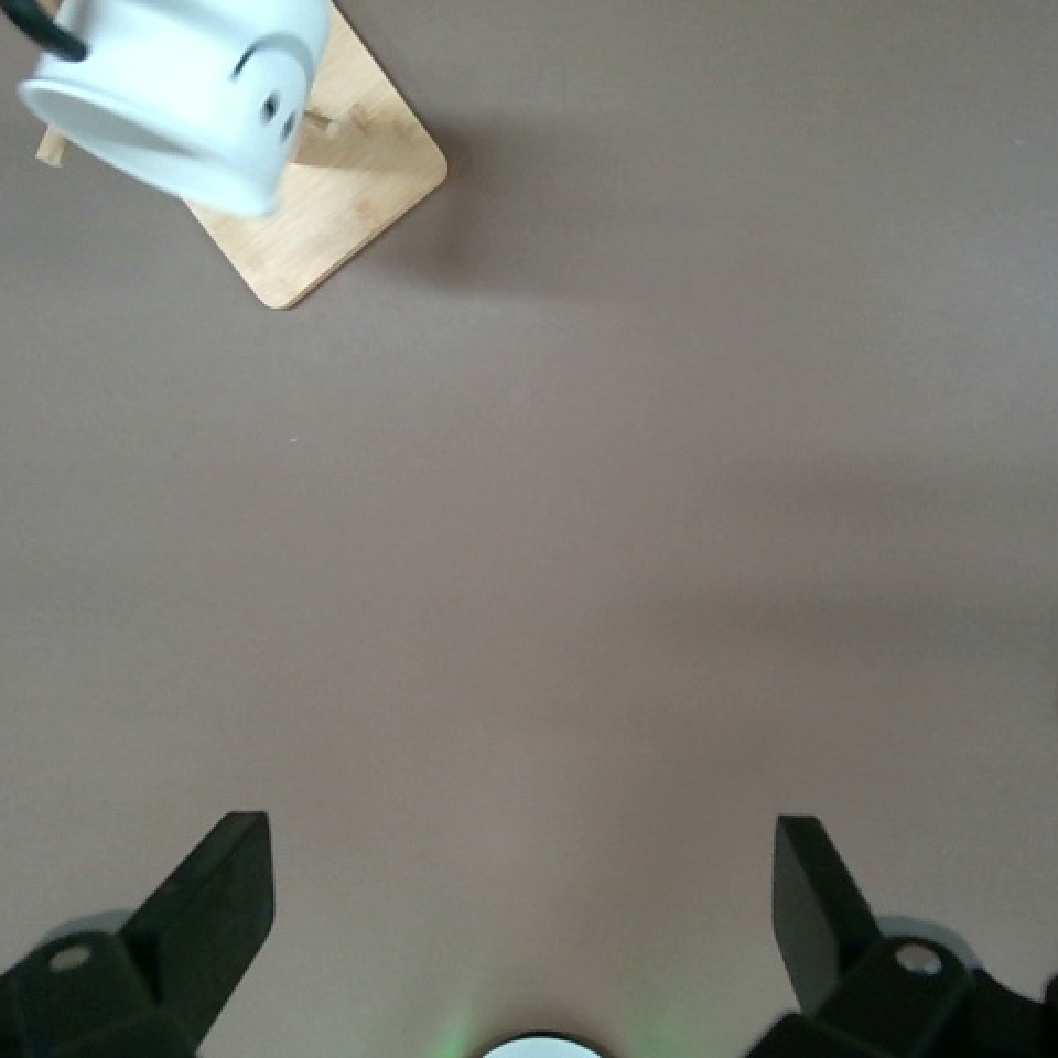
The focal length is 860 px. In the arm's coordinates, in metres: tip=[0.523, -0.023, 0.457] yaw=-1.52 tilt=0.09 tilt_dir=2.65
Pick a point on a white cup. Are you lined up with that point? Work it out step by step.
White cup: at (186, 93)
Spot straight below the gripper: (593, 519)
Offset right in the picture ≈ -0.131 m
Offset up in the picture ≈ 0.197 m
Picture right, in the arm's axes = (cos(yaw), sin(yaw)) = (cos(-1.52), sin(-1.52)) = (0.051, -0.999)
Picture up, in the arm's axes = (-sin(yaw), cos(yaw)) = (0.999, 0.051)
Move = offset right × picture right + offset up × picture up = -0.131 × (0.051, -0.999) + 0.197 × (0.999, 0.051) = (0.190, 0.141) m
New position = tip + move = (0.523, -0.023) + (0.190, 0.141) = (0.713, 0.118) m
Length of the move = √(0.190² + 0.141²) = 0.237 m
Lined up (within 0.02 m)? 0.237 ≥ 0.02, so no
